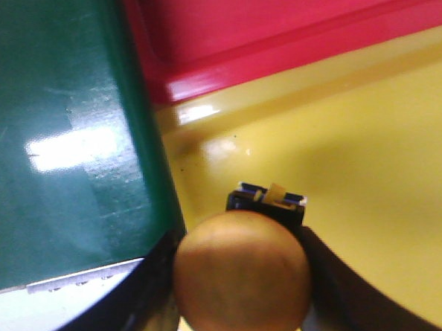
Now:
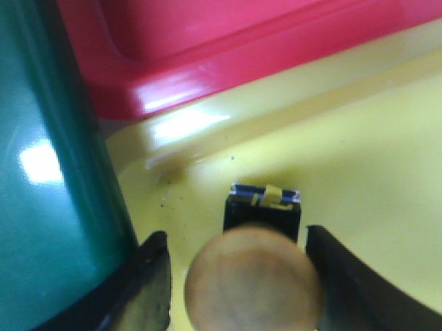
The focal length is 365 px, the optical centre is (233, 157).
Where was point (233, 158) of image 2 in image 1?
[235, 136]
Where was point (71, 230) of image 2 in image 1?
[133, 168]
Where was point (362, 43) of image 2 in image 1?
[327, 58]
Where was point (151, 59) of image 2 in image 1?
[179, 62]
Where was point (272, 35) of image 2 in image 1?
[267, 50]
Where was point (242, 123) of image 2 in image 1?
[243, 109]
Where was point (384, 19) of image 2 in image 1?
[342, 43]
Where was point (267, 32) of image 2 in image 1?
[263, 47]
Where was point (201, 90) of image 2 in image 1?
[216, 85]
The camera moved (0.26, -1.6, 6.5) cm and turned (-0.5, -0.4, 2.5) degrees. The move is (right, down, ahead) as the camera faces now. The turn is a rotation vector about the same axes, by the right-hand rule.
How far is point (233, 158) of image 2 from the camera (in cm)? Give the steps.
Match in image 1: (235, 136)
Lens distortion: small
Without the rotation = (235, 136) rotated by (0.5, 0.4, -2.5) degrees = (237, 133)
Parallax in y = 133 − 158 = -25 px
Pixels from centre = 133 − 157 = -24 px
Depth = (focal length × move down − pixels from centre × move ahead) ÷ parallax = (365 × (-1.6) − (-24) × 6.5) ÷ (-25) = (-584 − (-156)) ÷ (-25) = -428 ÷ (-25) = 17.1 cm
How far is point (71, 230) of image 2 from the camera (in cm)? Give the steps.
Match in image 1: (133, 168)
Lens distortion: small
Without the rotation = (133, 168) rotated by (0.5, 0.4, -2.5) degrees = (136, 169)
Parallax in x = 136 − 71 = 65 px
Pixels from centre = 136 − 233 = -97 px
Depth = (focal length × move right − pixels from centre × move ahead) ÷ parallax = (365 × 0.26 − (-97) × 6.5) ÷ 65 = (94.9 − (-630.5)) ÷ 65 = 725.4 ÷ 65 = 11.2 cm
